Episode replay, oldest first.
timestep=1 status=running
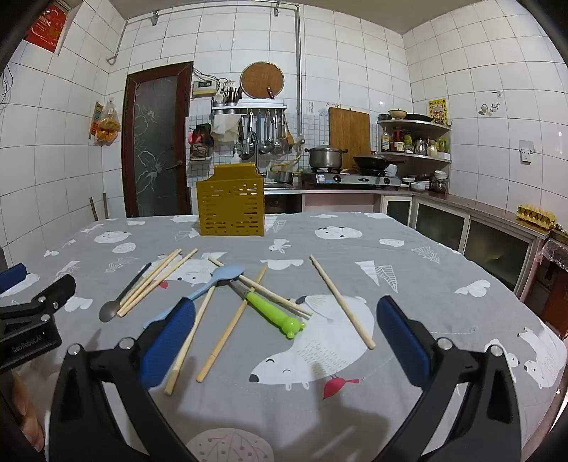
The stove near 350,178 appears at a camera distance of 139 centimetres.
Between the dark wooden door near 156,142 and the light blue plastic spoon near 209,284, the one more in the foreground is the light blue plastic spoon.
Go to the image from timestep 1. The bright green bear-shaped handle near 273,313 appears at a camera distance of 22 centimetres.
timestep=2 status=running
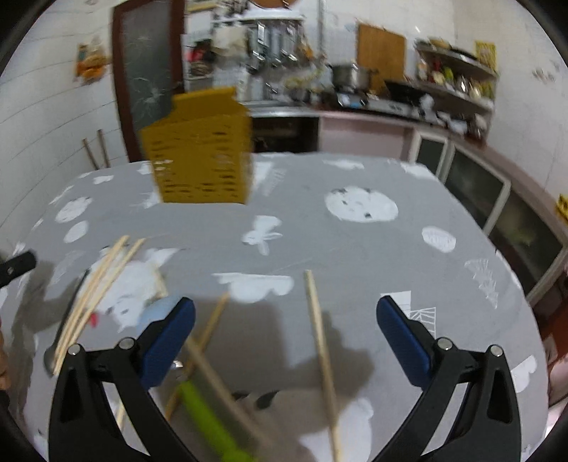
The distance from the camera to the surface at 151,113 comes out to 126 centimetres.
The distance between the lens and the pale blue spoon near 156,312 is 16 centimetres.
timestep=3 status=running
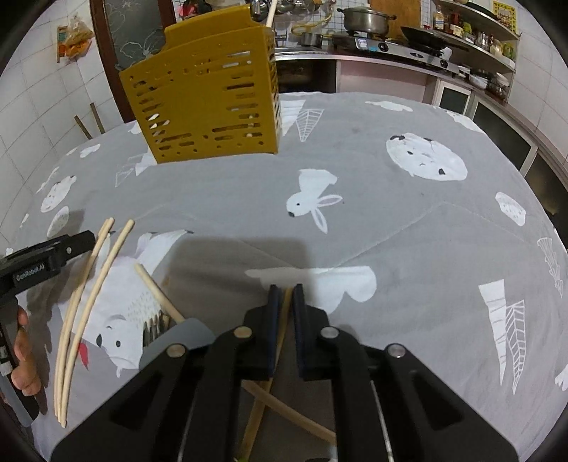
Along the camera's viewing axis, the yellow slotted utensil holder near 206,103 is 17 centimetres out.
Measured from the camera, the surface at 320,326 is 8 centimetres away.
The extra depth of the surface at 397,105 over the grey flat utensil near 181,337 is 18 centimetres.
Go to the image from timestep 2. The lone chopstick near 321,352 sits 15 centimetres from the camera.
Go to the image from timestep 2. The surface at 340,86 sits 102 centimetres from the camera.
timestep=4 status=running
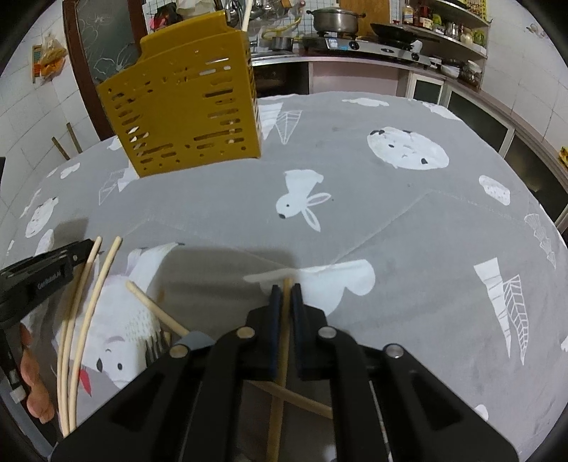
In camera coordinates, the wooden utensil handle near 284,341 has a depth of 11 centimetres.
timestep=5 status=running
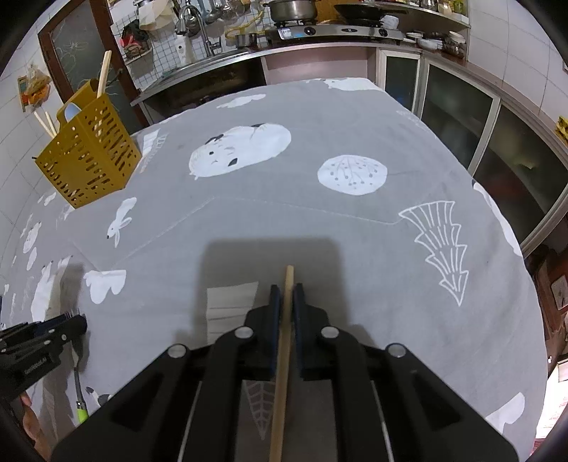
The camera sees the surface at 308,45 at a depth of 68 centimetres.
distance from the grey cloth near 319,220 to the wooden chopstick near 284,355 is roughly 9 centimetres
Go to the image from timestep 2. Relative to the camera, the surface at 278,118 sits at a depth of 99 centimetres.
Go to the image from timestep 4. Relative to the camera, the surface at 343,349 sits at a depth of 7 centimetres.
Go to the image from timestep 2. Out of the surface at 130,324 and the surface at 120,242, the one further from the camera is the surface at 120,242.
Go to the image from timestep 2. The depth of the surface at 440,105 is 130 centimetres.
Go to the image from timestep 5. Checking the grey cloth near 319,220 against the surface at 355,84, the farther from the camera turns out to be the surface at 355,84.
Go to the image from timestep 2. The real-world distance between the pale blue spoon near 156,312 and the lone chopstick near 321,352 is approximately 14 centimetres.
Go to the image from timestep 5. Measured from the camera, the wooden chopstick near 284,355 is 10 centimetres away.
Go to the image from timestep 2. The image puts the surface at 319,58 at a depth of 111 centimetres.
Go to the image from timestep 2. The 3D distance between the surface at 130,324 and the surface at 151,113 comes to 172 centimetres.
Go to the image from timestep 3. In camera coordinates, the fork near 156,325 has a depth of 11 centimetres.
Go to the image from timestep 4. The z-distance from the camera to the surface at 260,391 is 9 centimetres.
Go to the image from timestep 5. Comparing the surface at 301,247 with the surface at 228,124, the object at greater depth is the surface at 228,124.
